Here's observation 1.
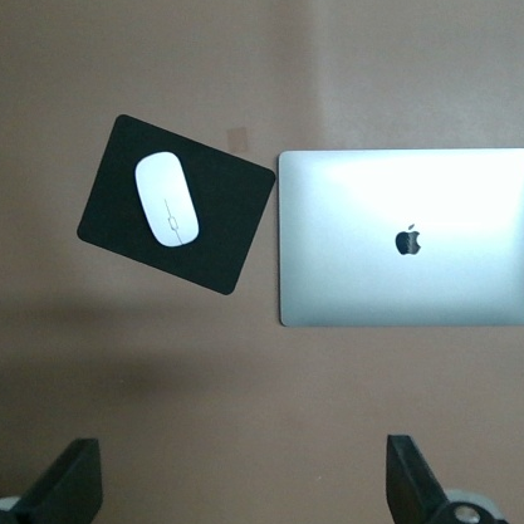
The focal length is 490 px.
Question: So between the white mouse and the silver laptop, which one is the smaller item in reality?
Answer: the white mouse

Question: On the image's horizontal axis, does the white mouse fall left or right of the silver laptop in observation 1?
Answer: left

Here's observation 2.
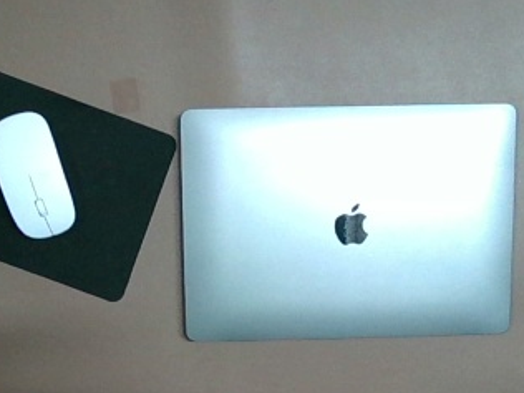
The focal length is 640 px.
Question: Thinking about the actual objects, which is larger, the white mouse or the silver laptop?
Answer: the silver laptop

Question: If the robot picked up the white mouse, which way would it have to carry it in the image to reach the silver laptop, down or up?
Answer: down

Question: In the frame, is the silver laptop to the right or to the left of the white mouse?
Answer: right

